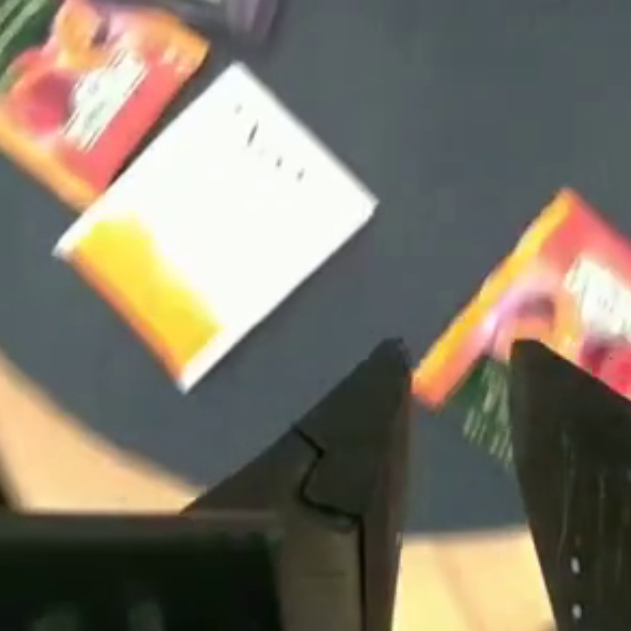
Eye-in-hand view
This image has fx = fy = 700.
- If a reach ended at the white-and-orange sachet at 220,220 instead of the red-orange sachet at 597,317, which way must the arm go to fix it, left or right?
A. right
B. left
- A
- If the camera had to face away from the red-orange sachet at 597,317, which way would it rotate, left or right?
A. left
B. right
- A
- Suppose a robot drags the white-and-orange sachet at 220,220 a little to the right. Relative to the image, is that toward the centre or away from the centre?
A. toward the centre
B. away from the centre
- A
